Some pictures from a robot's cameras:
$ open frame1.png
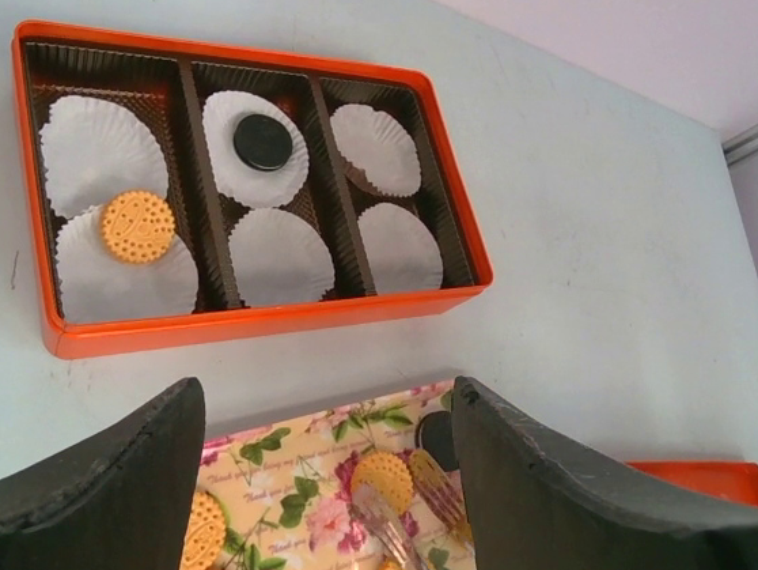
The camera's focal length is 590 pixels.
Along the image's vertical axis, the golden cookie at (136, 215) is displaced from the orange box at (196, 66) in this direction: down.
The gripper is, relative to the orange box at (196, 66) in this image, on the right.
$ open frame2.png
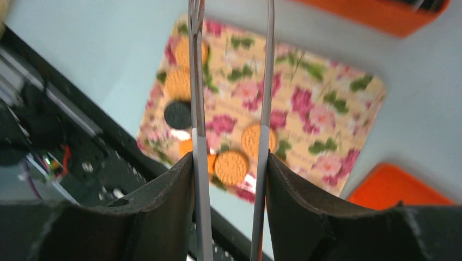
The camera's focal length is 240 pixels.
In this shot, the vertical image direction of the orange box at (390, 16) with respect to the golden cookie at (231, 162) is up.
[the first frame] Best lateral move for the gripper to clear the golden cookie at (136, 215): right.
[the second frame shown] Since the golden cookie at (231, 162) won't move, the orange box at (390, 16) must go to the left in the image to meet it.
